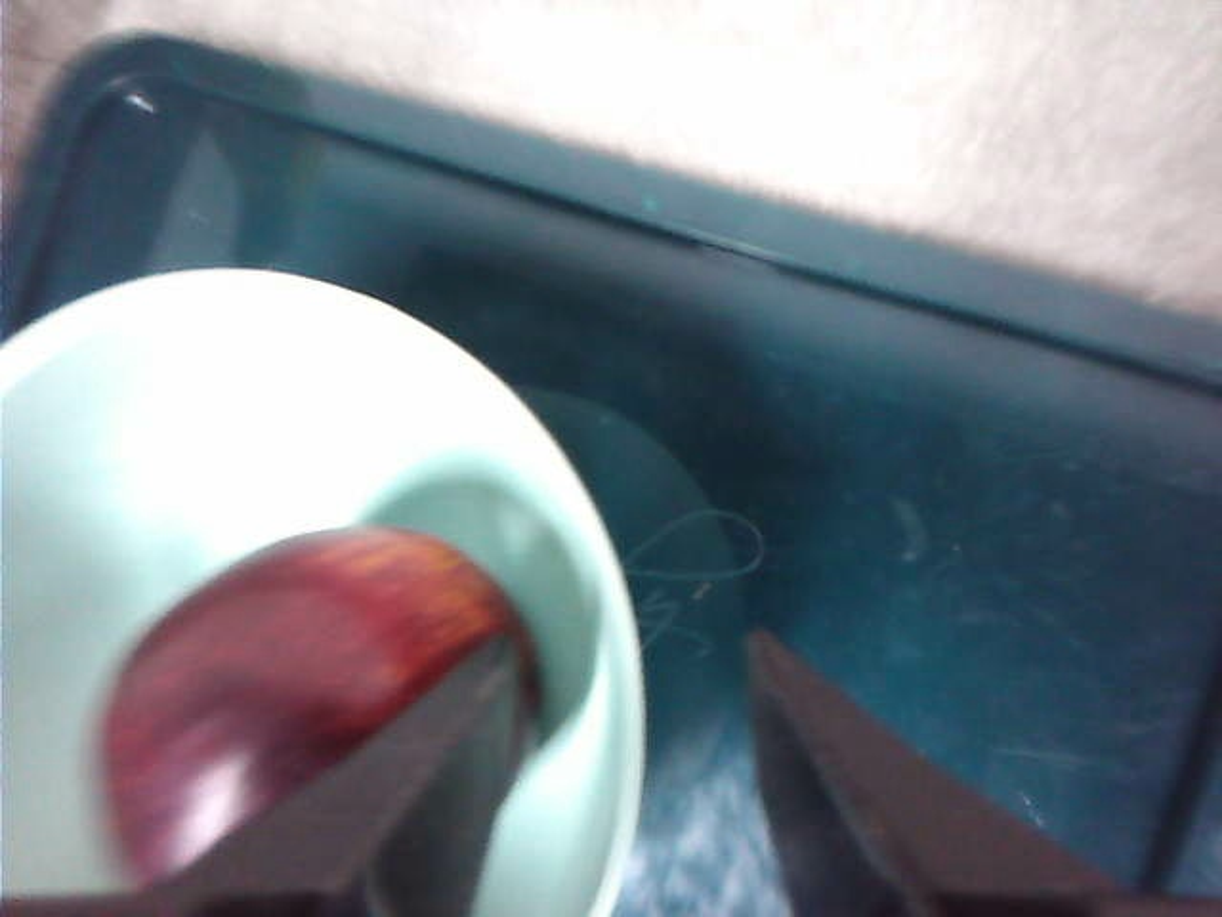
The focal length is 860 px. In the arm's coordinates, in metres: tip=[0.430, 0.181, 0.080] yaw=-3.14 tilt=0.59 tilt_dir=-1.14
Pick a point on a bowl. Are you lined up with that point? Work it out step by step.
Bowl: at (201, 419)
Spot straight below the gripper: (633, 662)
Gap right in the image ≈ -0.073 m
Gap up in the image ≈ 0.037 m
Image right, in the arm's axes = (cos(yaw), sin(yaw)) = (cos(-3.14), sin(-3.14)) = (-1.000, -0.002)
Image up, in the arm's axes = (-sin(yaw), cos(yaw)) = (0.002, -1.000)
Move = gap right × image right + gap up × image up = -0.073 × (-1.000, -0.002) + 0.037 × (0.002, -1.000) = (0.073, -0.037) m
Target = tip + move = (0.430, 0.181) + (0.073, -0.037) = (0.503, 0.144) m
Length of the move = √(0.073² + (-0.037)²) = 0.082 m
Lined up (within 0.02 m)? 0.082 ≥ 0.02, so no
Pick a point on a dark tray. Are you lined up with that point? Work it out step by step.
Dark tray: at (930, 463)
Spot straight below the gripper: (633, 662)
Gap right in the image ≈ 0.044 m
Gap up in the image ≈ 0.033 m
Image right, in the arm's axes = (cos(yaw), sin(yaw)) = (cos(-3.14), sin(-3.14)) = (-1.000, -0.002)
Image up, in the arm's axes = (-sin(yaw), cos(yaw)) = (0.002, -1.000)
Move = gap right × image right + gap up × image up = 0.044 × (-1.000, -0.002) + 0.033 × (0.002, -1.000) = (-0.044, -0.033) m
Target = tip + move = (0.430, 0.181) + (-0.044, -0.033) = (0.386, 0.148) m
Length of the move = √((-0.044)² + (-0.033)²) = 0.055 m
Lined up (within 0.02 m)? 0.055 ≥ 0.02, so no
